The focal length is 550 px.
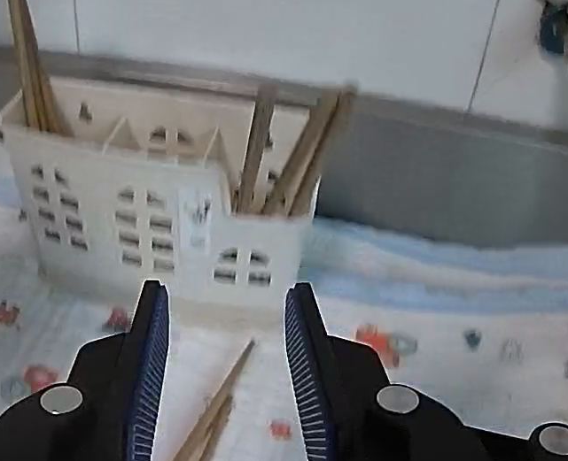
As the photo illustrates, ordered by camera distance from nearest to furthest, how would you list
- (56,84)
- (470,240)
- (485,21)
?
1. (56,84)
2. (485,21)
3. (470,240)

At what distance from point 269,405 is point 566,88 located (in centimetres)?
32.8

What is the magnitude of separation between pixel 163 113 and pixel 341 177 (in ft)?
0.542

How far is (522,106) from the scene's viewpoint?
1.334 feet

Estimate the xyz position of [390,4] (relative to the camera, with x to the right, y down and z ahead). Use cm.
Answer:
(8.1, -16.2, 36.9)

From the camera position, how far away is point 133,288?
0.366m

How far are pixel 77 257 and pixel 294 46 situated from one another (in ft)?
0.740

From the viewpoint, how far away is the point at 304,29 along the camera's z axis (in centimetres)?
39.3

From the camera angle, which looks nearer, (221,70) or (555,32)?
(555,32)

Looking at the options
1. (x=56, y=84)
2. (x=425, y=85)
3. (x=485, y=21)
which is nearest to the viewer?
(x=56, y=84)

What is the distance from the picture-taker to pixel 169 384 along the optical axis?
0.340 m

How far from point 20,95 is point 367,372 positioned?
0.994ft

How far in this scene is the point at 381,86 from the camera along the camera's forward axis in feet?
1.363

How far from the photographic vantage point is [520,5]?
13.87 inches

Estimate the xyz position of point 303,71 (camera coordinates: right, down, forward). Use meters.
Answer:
(0.017, -0.124, 0.416)

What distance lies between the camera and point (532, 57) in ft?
1.238

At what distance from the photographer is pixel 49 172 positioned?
0.307 m

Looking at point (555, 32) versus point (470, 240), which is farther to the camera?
point (470, 240)

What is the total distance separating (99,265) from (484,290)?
30.1 cm

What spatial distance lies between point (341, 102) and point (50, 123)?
225 mm

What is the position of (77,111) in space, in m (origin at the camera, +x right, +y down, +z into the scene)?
(-0.139, -0.079, 0.342)

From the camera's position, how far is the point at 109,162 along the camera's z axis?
0.289 meters

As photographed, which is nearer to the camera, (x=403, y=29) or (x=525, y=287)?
(x=403, y=29)
